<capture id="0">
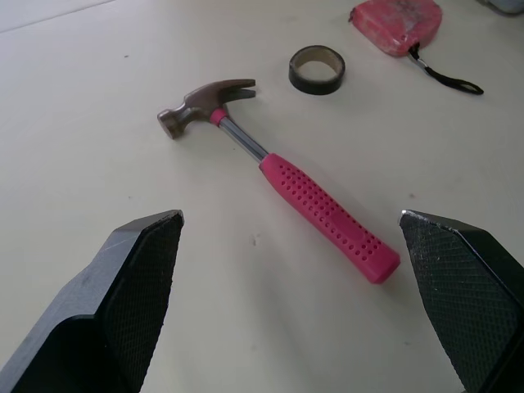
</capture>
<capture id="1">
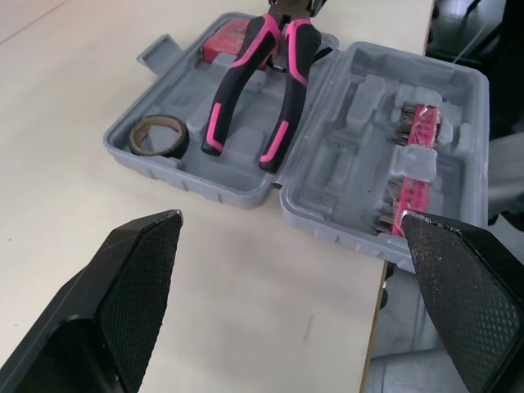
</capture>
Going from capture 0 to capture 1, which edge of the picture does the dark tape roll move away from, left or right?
right
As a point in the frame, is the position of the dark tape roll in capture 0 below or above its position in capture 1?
above
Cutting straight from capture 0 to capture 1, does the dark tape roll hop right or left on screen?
left
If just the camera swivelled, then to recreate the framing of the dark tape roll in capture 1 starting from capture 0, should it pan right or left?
right
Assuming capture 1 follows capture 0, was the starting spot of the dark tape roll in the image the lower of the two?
no
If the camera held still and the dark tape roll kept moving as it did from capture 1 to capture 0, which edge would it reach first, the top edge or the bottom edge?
the top edge
